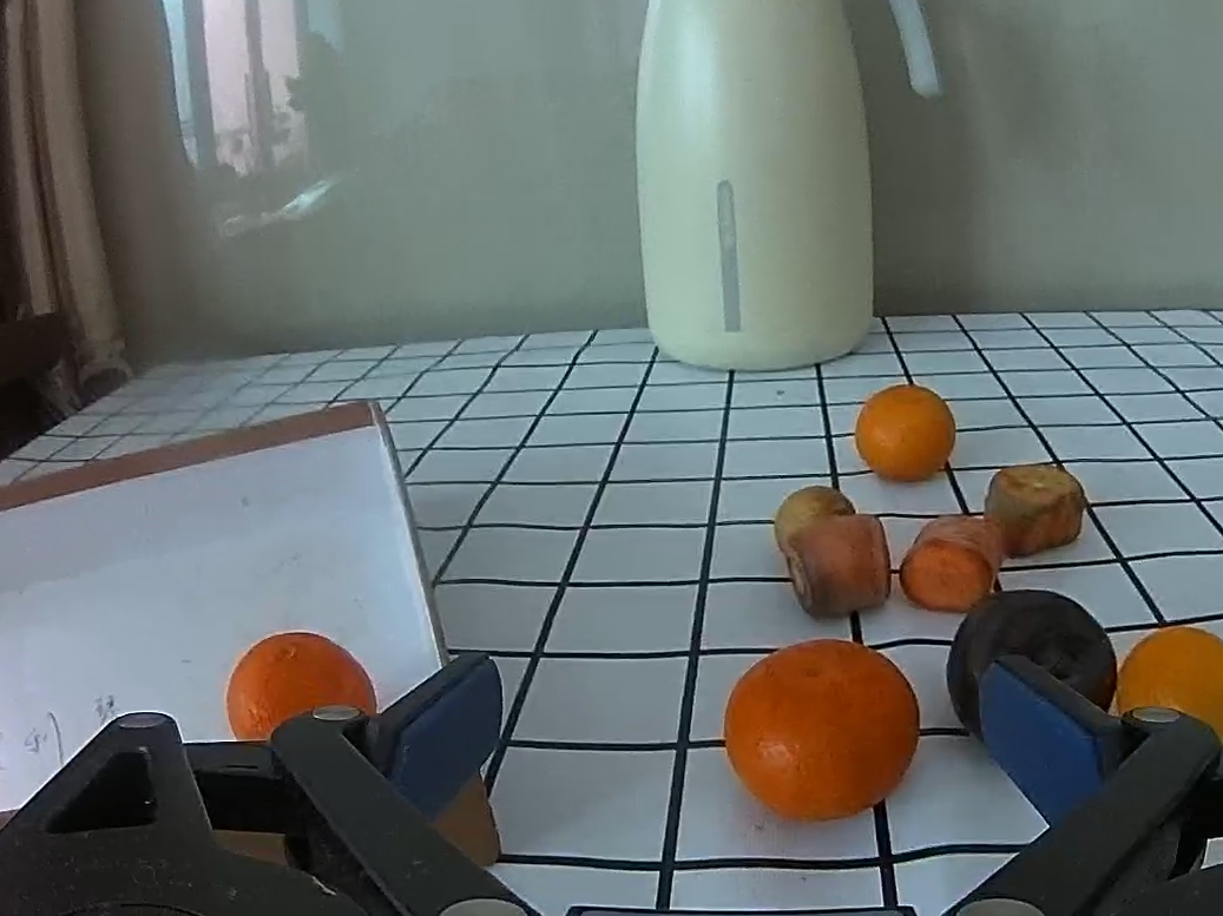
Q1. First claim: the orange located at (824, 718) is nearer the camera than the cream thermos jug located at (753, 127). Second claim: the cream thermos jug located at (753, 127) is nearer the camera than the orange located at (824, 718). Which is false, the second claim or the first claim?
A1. the second claim

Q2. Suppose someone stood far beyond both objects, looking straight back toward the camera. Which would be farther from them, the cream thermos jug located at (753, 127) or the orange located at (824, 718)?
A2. the orange

